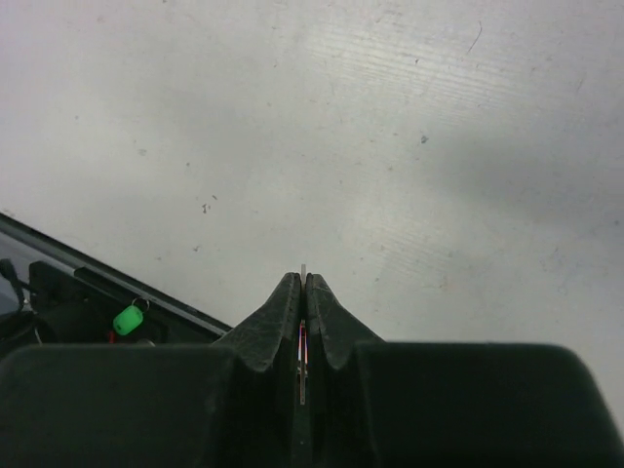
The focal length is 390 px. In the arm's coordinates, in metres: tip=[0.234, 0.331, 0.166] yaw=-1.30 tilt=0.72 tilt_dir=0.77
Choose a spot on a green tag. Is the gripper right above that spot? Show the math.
Green tag: at (131, 317)
Going straight down, the gripper lands at: (386, 208)
Offset right in the picture ≈ -0.268 m
Offset up in the picture ≈ -0.138 m
Picture right, in the arm's axes = (cos(yaw), sin(yaw)) = (cos(-1.30), sin(-1.30)) = (0.267, -0.964)
Picture up, in the arm's axes = (-sin(yaw), cos(yaw)) = (0.964, 0.267)
Move = offset right × picture right + offset up × picture up = -0.268 × (0.267, -0.964) + (-0.138) × (0.964, 0.267) = (-0.205, 0.222) m
Goal = tip + move = (0.234, 0.331) + (-0.205, 0.222) = (0.029, 0.553) m
Length of the move = √((-0.205)² + 0.222²) = 0.302 m
Lined up (within 0.02 m)? 0.302 ≥ 0.02, so no
